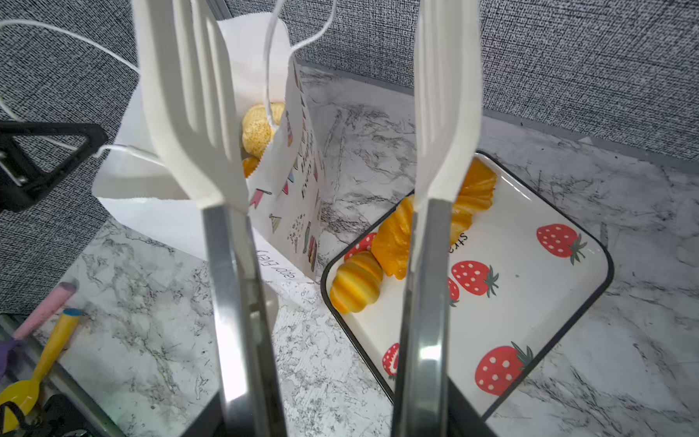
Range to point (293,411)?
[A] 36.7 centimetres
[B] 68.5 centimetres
A
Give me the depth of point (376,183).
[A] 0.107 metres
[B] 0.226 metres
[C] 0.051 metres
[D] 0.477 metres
D
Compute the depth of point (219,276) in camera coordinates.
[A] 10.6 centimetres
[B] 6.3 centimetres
B
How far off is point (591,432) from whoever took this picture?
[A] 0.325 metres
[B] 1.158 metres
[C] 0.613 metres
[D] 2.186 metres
A
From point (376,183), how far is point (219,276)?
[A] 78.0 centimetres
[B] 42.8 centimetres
B
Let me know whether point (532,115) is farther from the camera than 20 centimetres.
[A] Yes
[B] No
A
